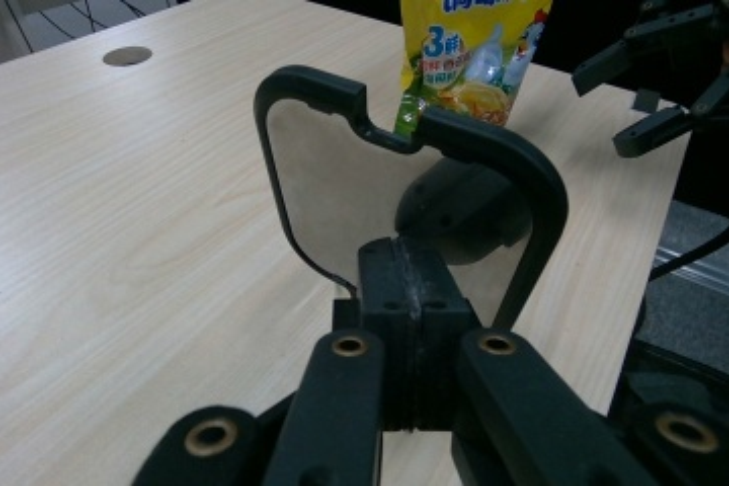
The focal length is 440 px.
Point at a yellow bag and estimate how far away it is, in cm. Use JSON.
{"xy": [472, 37], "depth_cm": 29.3}
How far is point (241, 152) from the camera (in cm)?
34.5
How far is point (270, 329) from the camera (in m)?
0.234
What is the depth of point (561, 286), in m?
0.259
